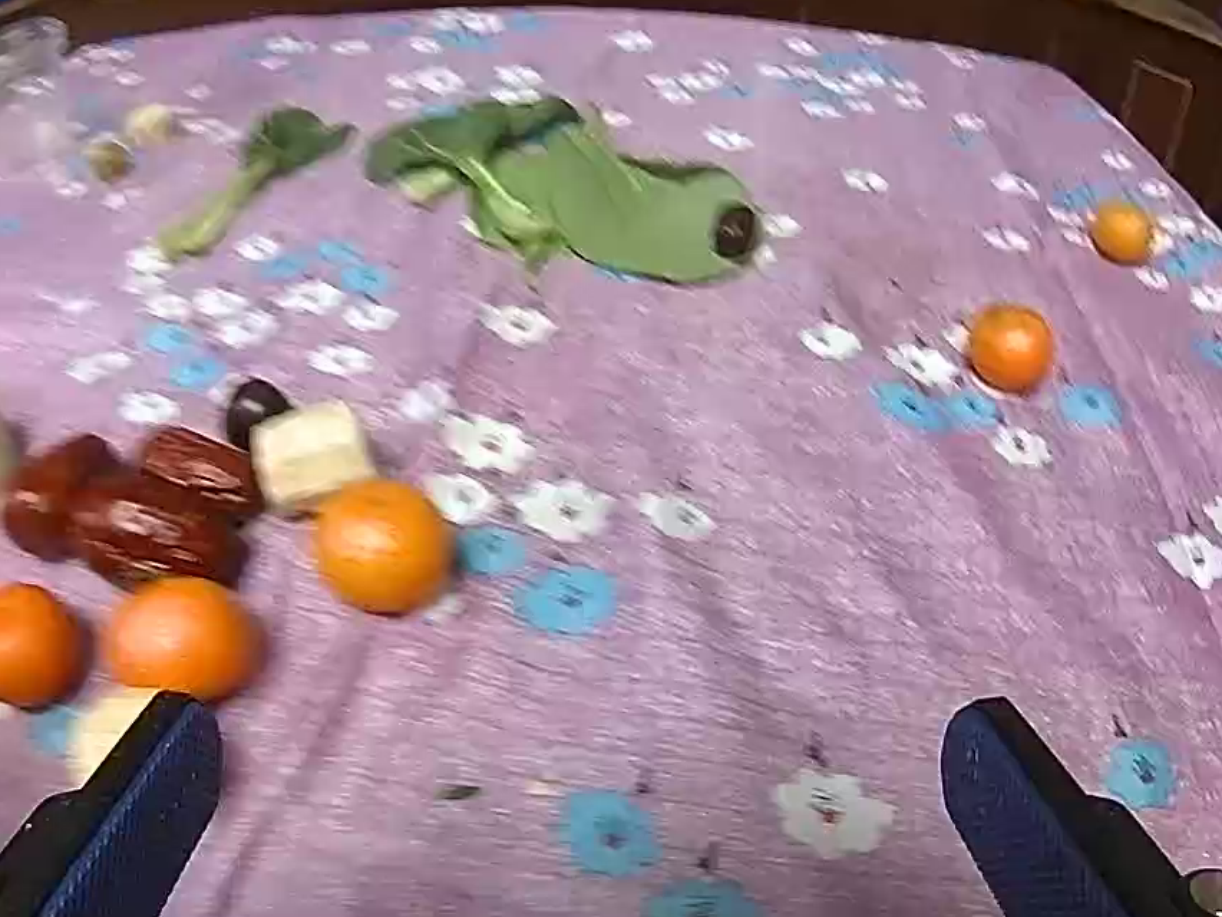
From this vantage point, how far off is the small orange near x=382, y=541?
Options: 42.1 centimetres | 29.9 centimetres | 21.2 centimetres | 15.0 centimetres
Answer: 21.2 centimetres
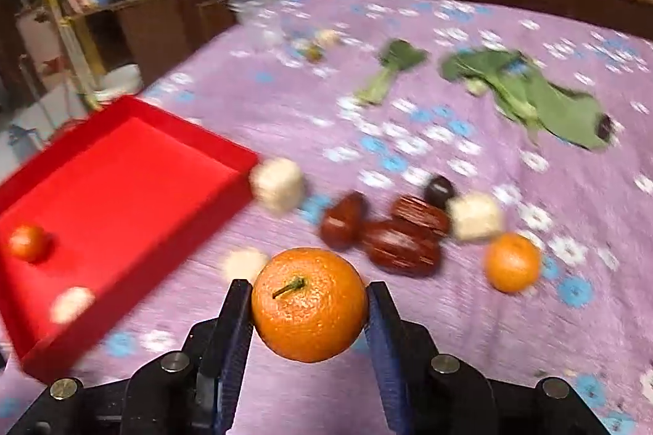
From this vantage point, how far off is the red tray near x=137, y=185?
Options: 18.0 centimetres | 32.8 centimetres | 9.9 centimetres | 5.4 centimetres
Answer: 32.8 centimetres
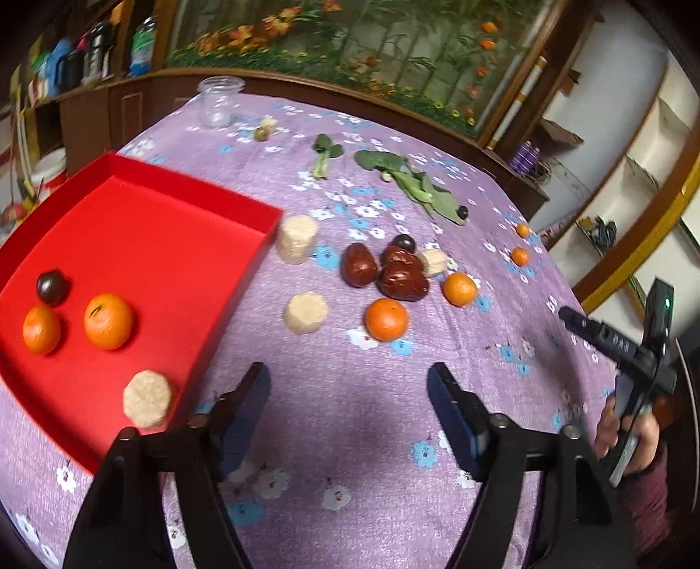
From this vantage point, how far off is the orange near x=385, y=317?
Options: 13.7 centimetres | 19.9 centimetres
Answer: 19.9 centimetres
